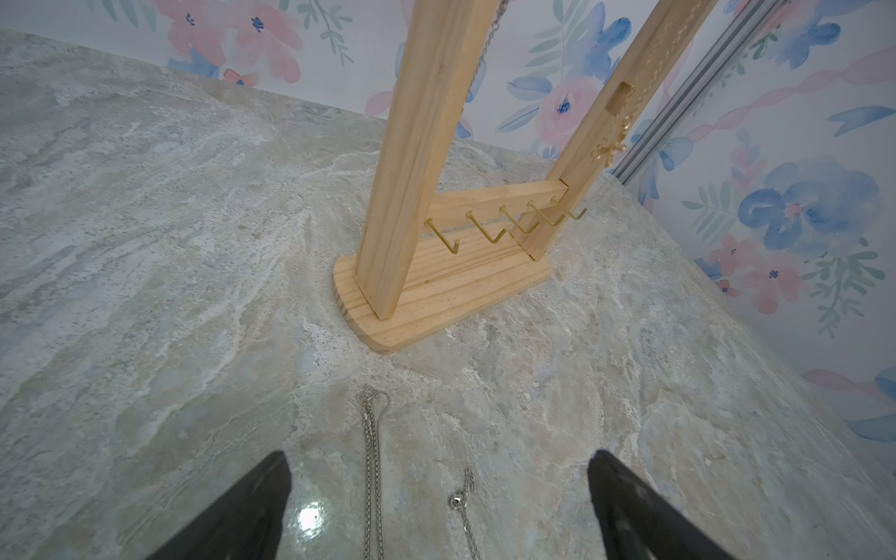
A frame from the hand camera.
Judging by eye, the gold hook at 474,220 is 24.5 cm from the camera.
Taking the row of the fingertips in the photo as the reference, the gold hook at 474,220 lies above it.
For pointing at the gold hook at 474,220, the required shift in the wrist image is up.
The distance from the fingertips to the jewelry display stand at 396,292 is 14.0 cm.
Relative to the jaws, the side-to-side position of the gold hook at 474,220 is 2.5 cm to the right.
